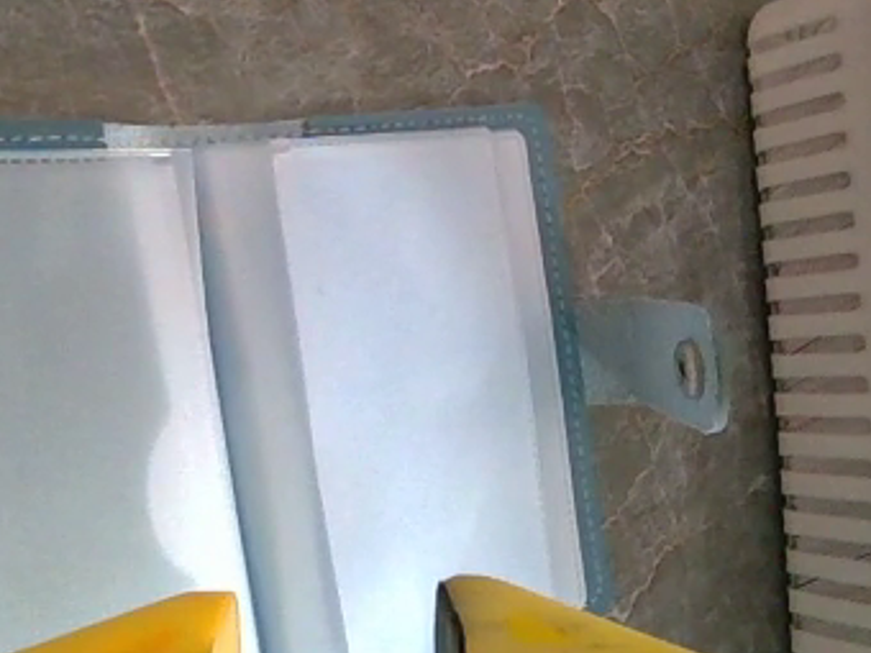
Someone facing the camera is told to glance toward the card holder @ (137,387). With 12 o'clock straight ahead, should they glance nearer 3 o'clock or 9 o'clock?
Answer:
3 o'clock
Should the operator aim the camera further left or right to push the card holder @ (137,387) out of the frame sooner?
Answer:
right
